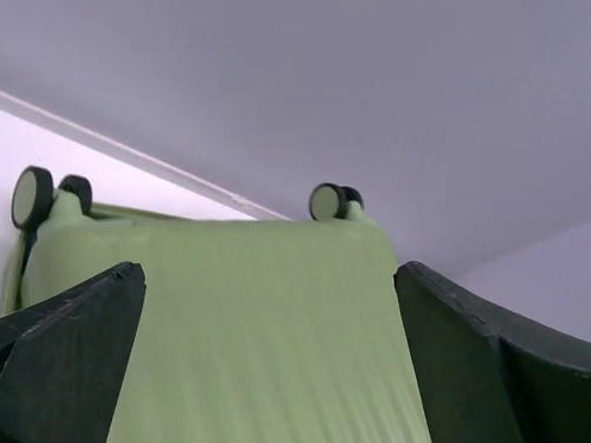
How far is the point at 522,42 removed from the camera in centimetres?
56.5

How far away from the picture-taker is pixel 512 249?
0.98m

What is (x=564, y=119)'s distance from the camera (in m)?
0.68

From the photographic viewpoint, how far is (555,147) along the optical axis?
72.6cm

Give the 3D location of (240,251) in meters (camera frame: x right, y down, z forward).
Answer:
(-0.046, 0.025, 0.377)

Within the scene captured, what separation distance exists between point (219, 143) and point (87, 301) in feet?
1.96

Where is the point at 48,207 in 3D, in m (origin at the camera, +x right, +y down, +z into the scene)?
(-0.195, -0.011, 0.357)

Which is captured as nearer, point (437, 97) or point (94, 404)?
point (94, 404)

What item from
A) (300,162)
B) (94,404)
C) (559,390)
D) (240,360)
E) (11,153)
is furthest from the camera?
(300,162)

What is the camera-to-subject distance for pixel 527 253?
951 millimetres

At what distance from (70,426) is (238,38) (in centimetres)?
51.5

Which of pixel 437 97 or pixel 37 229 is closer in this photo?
pixel 37 229

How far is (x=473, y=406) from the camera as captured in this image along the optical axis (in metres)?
0.09

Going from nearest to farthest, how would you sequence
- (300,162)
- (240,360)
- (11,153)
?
1. (240,360)
2. (11,153)
3. (300,162)

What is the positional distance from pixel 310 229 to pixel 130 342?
0.33 metres

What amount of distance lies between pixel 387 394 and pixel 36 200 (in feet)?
1.10

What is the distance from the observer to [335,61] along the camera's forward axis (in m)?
0.57

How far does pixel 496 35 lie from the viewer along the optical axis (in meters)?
0.56

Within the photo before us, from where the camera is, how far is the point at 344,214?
55.5 centimetres

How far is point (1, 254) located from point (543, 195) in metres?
0.84

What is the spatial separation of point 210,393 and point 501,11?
51.5 cm

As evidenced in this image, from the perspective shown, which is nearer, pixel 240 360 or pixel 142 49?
pixel 240 360

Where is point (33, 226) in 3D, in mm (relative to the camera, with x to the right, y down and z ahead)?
(-205, 4, 353)
